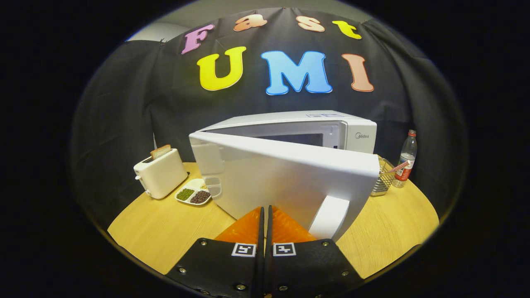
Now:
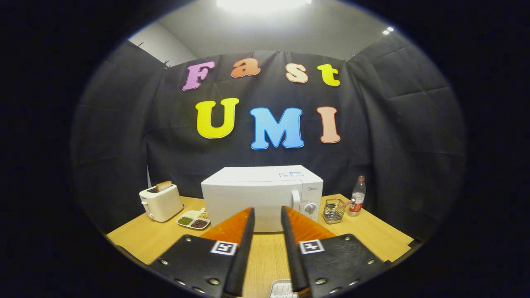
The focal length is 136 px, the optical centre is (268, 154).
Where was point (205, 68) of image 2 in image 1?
[204, 31]
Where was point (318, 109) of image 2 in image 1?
[343, 55]
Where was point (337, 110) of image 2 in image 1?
[365, 59]
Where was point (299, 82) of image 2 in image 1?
[315, 30]
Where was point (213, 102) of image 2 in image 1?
[216, 55]
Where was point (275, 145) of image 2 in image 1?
[297, 89]
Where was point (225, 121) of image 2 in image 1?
[232, 69]
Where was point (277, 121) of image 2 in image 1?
[296, 64]
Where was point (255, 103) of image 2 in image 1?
[265, 49]
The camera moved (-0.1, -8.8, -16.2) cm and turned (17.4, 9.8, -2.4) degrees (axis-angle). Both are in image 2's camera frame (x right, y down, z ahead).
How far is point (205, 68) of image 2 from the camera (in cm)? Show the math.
Same point in image 1: (204, 31)
Lens distortion: too large to triangulate
Estimated depth ~ 80.0 cm
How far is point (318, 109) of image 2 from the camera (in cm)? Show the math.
Same point in image 1: (343, 55)
Lens distortion: too large to triangulate
Estimated depth ~ 84.6 cm
